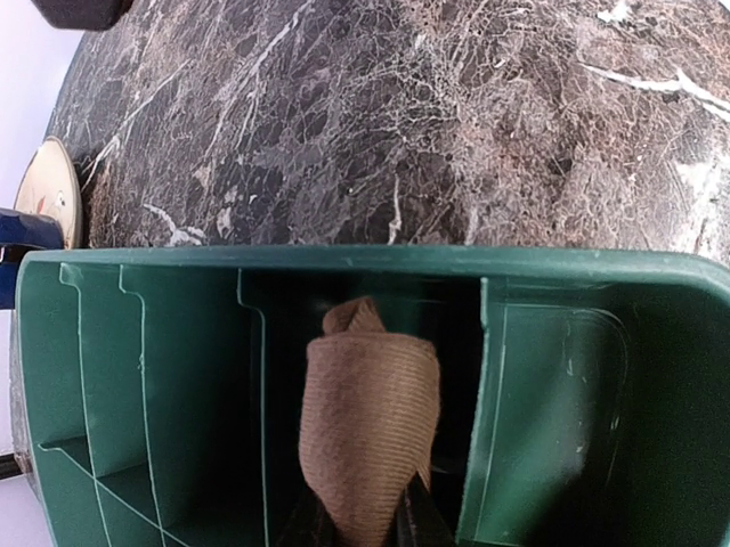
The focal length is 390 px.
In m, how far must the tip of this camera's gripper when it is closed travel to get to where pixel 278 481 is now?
0.033

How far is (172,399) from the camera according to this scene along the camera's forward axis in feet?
0.465

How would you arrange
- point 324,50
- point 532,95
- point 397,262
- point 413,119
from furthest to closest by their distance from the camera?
point 324,50, point 413,119, point 532,95, point 397,262

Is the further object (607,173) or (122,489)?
(122,489)

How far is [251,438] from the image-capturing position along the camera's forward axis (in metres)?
0.183

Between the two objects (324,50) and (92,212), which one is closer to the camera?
(324,50)

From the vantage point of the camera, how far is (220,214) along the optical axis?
0.205 m

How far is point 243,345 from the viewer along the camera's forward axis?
0.592ft

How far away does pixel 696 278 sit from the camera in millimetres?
48

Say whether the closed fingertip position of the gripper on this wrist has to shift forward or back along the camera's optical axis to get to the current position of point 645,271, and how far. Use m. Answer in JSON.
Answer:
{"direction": "back", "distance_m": 0.038}

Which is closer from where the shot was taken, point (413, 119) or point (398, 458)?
point (398, 458)

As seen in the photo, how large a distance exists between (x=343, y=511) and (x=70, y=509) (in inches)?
9.59

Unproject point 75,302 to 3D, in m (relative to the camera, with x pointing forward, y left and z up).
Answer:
(0.200, 0.173, -0.017)

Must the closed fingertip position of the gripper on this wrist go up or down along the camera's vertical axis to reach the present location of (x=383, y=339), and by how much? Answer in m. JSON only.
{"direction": "up", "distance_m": 0.039}

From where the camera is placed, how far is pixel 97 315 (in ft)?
0.539

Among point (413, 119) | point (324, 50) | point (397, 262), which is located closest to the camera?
point (397, 262)

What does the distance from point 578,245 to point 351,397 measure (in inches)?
4.21

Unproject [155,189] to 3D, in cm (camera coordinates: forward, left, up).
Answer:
(23.3, 13.3, 5.7)

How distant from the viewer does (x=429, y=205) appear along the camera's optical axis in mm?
156

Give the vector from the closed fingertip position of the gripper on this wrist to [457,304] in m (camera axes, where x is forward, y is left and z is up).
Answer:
(0.058, -0.038, 0.040)

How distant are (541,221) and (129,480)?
228mm

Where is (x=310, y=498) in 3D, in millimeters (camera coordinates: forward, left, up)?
(72, 9, -46)

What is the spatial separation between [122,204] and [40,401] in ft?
0.495

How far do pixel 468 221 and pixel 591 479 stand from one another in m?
0.117

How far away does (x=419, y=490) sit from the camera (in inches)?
2.80

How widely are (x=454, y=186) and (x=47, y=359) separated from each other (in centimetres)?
24.4

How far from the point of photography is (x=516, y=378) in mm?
138
